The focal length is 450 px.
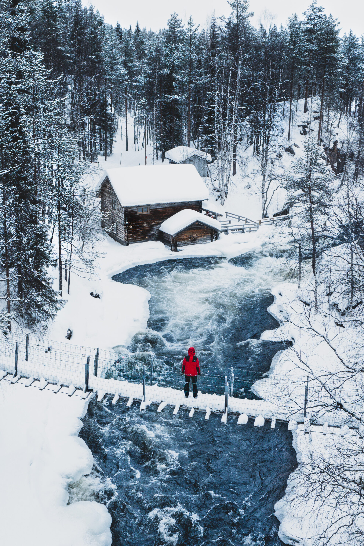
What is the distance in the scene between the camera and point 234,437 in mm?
14758

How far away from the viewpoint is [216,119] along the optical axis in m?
44.8

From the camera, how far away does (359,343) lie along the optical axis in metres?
12.2

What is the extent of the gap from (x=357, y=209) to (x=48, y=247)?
12954 millimetres

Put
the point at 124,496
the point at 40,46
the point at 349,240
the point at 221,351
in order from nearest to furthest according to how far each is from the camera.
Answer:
1. the point at 124,496
2. the point at 349,240
3. the point at 221,351
4. the point at 40,46

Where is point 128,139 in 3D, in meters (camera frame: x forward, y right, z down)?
(68.62, -8.21, -20.28)

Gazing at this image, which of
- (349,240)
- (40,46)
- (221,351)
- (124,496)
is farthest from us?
(40,46)

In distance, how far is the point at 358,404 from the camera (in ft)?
35.5

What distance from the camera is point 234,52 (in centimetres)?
4662

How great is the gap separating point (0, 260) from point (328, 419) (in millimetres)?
12569

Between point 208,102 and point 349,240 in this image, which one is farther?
point 208,102

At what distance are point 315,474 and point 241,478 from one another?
2.48 m

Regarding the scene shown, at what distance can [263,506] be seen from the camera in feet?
39.7

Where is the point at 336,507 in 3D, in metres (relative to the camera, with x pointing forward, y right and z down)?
(7.23, 2.48, 3.77)

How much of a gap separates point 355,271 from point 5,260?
12.5m

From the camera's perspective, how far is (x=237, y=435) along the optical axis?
14.8 metres

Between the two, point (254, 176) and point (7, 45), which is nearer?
point (7, 45)

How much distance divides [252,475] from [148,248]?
22.4 metres

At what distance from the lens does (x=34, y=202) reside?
64.1ft

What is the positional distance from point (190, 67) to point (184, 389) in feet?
142

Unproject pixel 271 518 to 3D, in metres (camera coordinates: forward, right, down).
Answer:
(11.72, 2.32, 6.37)

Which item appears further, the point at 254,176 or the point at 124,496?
the point at 254,176

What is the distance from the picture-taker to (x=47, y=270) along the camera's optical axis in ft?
77.9
